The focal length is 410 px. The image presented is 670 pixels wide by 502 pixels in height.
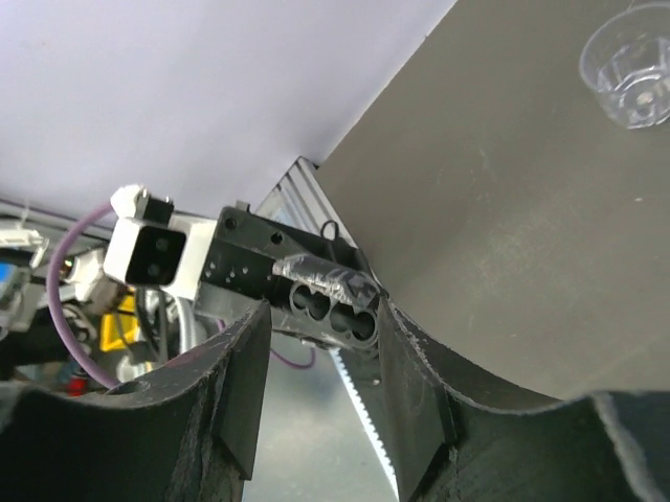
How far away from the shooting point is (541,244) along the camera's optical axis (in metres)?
0.455

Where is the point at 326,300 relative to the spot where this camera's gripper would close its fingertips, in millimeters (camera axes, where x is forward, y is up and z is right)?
(74, -5, -1)

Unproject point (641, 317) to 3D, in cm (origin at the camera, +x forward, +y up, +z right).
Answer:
(38.1, -5.9, 28.8)

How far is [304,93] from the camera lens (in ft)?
2.274

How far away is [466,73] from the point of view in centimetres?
57.5

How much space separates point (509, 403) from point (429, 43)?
2.232ft

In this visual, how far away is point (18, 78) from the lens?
51.7 centimetres

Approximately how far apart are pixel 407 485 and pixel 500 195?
46.9cm

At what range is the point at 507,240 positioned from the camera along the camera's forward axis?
1.583 ft

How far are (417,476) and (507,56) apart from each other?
1.938 feet

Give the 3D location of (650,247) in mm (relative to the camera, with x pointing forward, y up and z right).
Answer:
(388, 7, 302)

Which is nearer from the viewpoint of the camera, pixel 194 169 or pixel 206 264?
pixel 206 264

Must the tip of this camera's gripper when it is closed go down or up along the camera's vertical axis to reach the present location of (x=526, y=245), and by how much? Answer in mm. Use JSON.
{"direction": "up", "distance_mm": 31}

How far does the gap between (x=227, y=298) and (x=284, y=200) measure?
538 mm

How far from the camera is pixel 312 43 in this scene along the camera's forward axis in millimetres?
636

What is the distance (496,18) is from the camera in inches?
22.13

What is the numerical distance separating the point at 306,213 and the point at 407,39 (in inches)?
13.56

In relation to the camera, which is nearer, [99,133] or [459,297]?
[459,297]

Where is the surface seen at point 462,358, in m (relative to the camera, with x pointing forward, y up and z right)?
(0.095, -0.024, 0.029)

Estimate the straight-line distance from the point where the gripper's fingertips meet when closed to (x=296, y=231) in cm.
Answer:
14.9

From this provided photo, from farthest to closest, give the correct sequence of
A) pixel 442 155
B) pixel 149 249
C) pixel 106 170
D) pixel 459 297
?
1. pixel 106 170
2. pixel 442 155
3. pixel 459 297
4. pixel 149 249

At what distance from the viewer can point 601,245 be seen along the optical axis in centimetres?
41.6

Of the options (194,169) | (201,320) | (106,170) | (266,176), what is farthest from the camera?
(201,320)

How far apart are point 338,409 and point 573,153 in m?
0.444

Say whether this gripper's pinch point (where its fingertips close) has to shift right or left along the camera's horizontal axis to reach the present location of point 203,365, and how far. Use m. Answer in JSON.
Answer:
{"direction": "left", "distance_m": 0.024}

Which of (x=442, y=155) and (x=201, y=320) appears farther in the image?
(x=201, y=320)

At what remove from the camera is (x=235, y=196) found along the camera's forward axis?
31.35 inches
